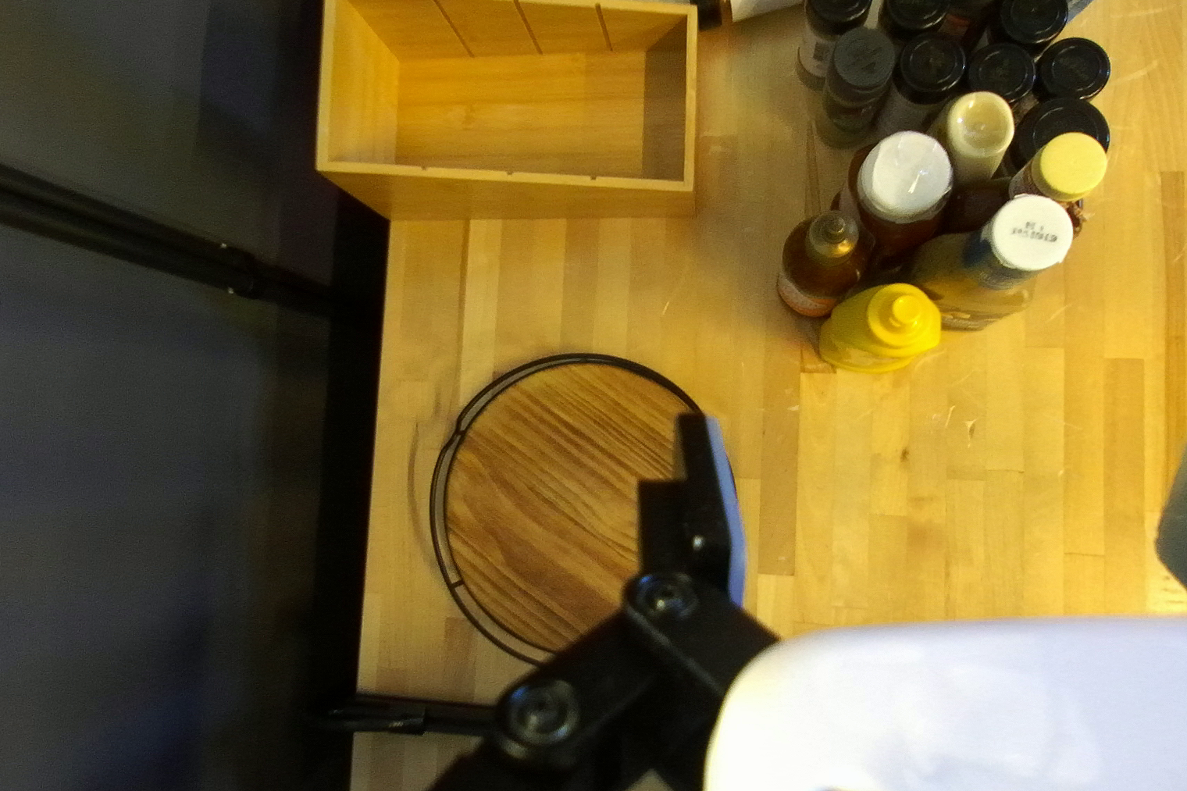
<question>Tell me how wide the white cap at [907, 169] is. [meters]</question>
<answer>0.054</answer>
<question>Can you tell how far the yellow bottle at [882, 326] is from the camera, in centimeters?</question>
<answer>51.7</answer>
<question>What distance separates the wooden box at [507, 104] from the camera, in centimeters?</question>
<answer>70.1</answer>
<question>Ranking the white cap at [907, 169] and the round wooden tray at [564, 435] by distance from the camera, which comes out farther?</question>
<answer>round wooden tray</answer>
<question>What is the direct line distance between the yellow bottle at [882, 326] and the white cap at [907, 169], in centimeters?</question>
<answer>9.9</answer>
